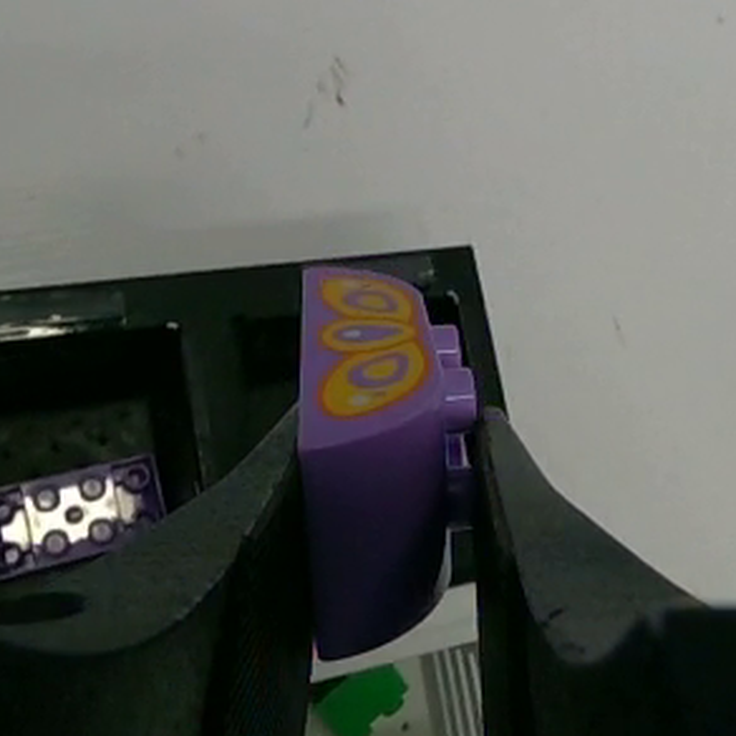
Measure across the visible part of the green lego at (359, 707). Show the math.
Physical size ≈ 3.4 cm
Edge pixels: (323, 720), (407, 692)
Size in pixels = √((407 - 323)² + (720 - 692)²) = 89 px
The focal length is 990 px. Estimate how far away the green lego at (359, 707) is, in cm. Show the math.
Depth = focal length × physical size / size in pixels = 990 × 3.4 / 89 = 37.8 cm
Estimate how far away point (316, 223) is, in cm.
46.2
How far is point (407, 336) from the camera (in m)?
0.146
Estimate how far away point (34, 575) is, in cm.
34.5
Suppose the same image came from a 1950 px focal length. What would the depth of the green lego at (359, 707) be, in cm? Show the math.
Depth = focal length × physical size / size in pixels = 1950 × 3.4 / 89 = 74.5 cm
